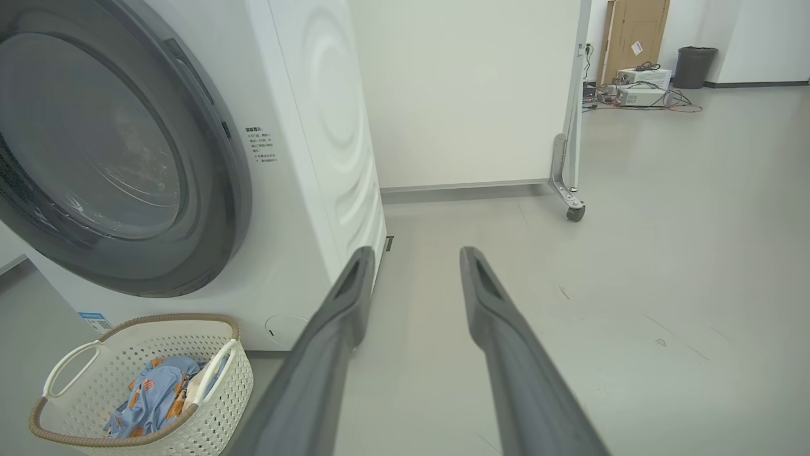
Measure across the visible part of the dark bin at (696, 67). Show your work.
Physical span ≈ 22.0 cm
Endpoints: (676, 64), (708, 70)
Span in pixels = sqrt((708 - 676)^2 + (70 - 64)^2) = 33 px
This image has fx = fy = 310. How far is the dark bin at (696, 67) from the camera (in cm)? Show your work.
Distance = focal length * physical span / span in pixels = 310 * 22.0 / 33 = 206.7 cm
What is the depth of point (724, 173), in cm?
107.3
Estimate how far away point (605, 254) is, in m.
0.79
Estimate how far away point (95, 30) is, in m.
0.31
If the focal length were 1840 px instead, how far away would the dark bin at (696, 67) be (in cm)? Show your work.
Distance = focal length * physical span / span in pixels = 1840 * 22.0 / 33 = 1226.7 cm
